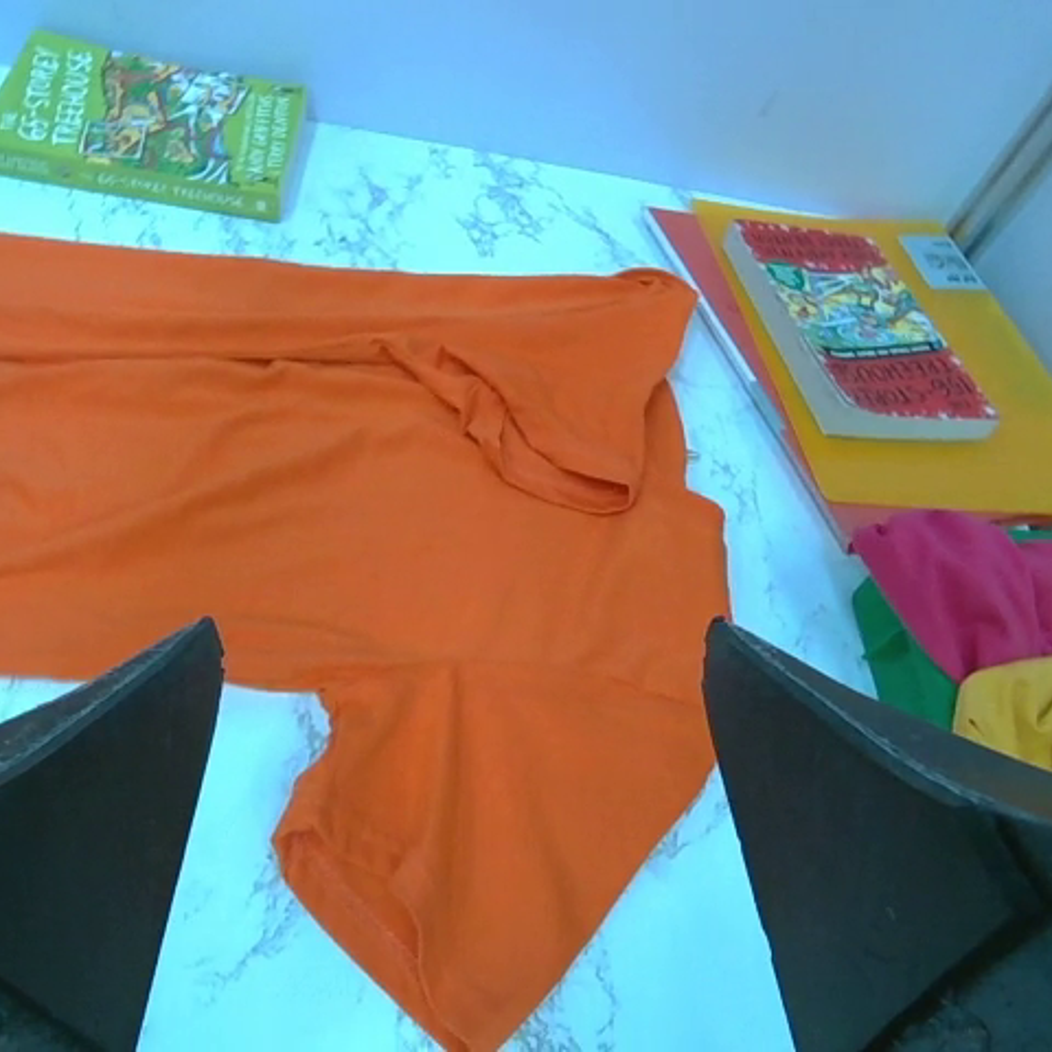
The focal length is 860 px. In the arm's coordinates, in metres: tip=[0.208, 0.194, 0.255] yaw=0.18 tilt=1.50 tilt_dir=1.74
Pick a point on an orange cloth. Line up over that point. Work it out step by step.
Orange cloth: pixel (58, 450)
Spot straight below the gripper: (365, 934)
Gap right in the picture: about -0.175 m
Gap up in the picture: about 0.226 m
Picture right, in the arm's axes = (cos(yaw), sin(yaw)) = (cos(0.18), sin(0.18)) = (0.984, 0.179)
Picture up, in the arm's axes = (-sin(yaw), cos(yaw)) = (-0.179, 0.984)
Move = gap right * picture right + gap up * picture up = -0.175 * (0.984, 0.179) + 0.226 * (-0.179, 0.984) = (-0.213, 0.191) m
Goal = tip + move = (0.208, 0.194) + (-0.213, 0.191) = (-0.005, 0.385) m
Distance to move = sqrt((-0.213)^2 + 0.191^2) = 0.286 m
Already lined up (within 0.02 m)? 0.286 >= 0.02, so no
